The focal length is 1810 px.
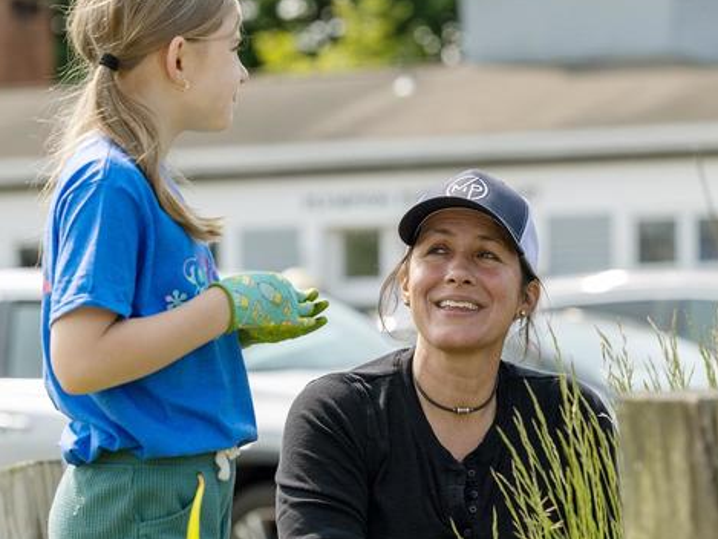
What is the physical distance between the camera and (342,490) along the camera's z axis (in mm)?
2955

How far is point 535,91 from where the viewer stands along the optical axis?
19135 mm

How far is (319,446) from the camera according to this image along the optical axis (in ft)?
9.82

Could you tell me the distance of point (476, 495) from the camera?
298cm

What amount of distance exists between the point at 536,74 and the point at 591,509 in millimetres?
17361

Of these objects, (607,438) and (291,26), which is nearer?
(607,438)

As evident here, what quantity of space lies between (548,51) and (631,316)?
11.2 m

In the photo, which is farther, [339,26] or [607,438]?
[339,26]

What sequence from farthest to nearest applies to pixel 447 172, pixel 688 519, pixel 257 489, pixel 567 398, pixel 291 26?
pixel 291 26 → pixel 447 172 → pixel 257 489 → pixel 567 398 → pixel 688 519

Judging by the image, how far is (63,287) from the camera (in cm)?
286

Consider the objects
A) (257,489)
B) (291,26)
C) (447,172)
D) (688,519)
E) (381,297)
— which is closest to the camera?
(688,519)

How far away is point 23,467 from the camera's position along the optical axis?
4014mm

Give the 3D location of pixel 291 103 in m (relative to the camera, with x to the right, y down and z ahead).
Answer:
(-0.76, -1.87, 20.31)

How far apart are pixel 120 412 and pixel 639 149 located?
14.9 m

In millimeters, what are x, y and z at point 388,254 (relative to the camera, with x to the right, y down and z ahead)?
(299, -149, 18589)

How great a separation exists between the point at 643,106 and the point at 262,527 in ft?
37.4

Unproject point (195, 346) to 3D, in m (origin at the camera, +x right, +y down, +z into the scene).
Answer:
(-0.26, 0.12, 2.89)

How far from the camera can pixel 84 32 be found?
3.12 meters

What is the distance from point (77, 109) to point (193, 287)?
400mm

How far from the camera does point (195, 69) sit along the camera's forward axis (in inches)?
121

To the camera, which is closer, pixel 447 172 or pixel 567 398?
pixel 567 398

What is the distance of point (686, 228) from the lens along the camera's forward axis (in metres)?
17.4

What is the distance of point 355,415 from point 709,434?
1232 millimetres
